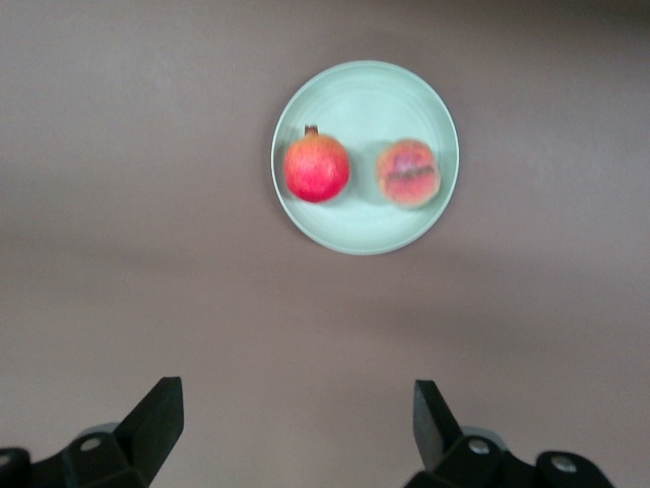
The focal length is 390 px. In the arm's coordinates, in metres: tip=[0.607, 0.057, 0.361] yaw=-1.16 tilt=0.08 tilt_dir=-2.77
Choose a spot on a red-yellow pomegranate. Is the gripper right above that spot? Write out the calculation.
Red-yellow pomegranate: pixel (317, 162)
Where the gripper would land: (317, 240)
Error right in the image ~ 0.003 m
Error up in the image ~ 0.096 m
Image right, in the arm's axes = (cos(yaw), sin(yaw)) = (cos(-1.16), sin(-1.16)) = (0.399, -0.917)
Image up, in the arm's axes = (-sin(yaw), cos(yaw)) = (0.917, 0.399)
Move = error right * image right + error up * image up = 0.003 * (0.399, -0.917) + 0.096 * (0.917, 0.399) = (0.089, 0.036) m
Target = tip + move = (0.607, 0.057) + (0.089, 0.036) = (0.696, 0.093) m
Length of the move = sqrt(0.089**2 + 0.036**2) = 0.096 m
Lined up (within 0.02 m)? 0.096 >= 0.02, so no
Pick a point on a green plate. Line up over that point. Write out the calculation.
Green plate: pixel (369, 104)
Where the gripper would land: (317, 240)
Error right in the image ~ 0.066 m
Error up in the image ~ 0.165 m
Image right, in the arm's axes = (cos(yaw), sin(yaw)) = (cos(-1.16), sin(-1.16)) = (0.399, -0.917)
Image up, in the arm's axes = (-sin(yaw), cos(yaw)) = (0.917, 0.399)
Move = error right * image right + error up * image up = 0.066 * (0.399, -0.917) + 0.165 * (0.917, 0.399) = (0.178, 0.005) m
Target = tip + move = (0.607, 0.057) + (0.178, 0.005) = (0.785, 0.062) m
Length of the move = sqrt(0.178**2 + 0.005**2) = 0.178 m
Lined up before moving (within 0.02 m)? 0.178 >= 0.02, so no
